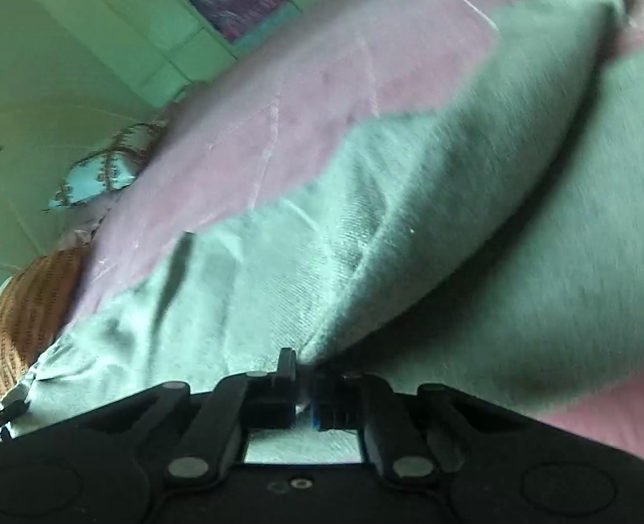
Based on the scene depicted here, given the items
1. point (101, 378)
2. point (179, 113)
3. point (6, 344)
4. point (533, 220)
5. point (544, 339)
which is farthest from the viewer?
point (179, 113)

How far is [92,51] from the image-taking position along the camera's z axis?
64.67 inches

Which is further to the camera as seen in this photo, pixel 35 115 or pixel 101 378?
pixel 35 115

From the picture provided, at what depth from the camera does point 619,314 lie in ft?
0.362

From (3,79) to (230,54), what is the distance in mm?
1172

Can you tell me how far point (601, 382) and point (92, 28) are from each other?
2393 mm

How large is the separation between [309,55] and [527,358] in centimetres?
62.8

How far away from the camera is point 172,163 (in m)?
0.743

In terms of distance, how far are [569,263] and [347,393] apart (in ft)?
0.361

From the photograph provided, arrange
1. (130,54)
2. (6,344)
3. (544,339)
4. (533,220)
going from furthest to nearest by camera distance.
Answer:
(130,54) > (6,344) > (533,220) > (544,339)

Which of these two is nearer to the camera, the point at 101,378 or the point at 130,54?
the point at 101,378

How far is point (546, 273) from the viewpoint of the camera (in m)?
0.141

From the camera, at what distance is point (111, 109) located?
165.5cm

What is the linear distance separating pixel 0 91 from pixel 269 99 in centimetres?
148.0

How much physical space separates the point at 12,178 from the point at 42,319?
2.787ft

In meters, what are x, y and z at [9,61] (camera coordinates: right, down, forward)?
(-1.441, -0.957, 1.141)

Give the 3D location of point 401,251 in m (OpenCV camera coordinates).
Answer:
(0.030, -0.004, 0.142)

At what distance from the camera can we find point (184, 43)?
5.562 ft

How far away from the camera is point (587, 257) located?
0.131m

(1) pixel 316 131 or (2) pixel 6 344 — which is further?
(2) pixel 6 344

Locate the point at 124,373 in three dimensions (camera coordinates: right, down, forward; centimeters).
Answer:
(-18.4, 10.3, 31.2)

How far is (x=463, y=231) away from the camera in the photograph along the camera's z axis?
0.516ft

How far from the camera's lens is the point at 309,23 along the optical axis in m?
0.822
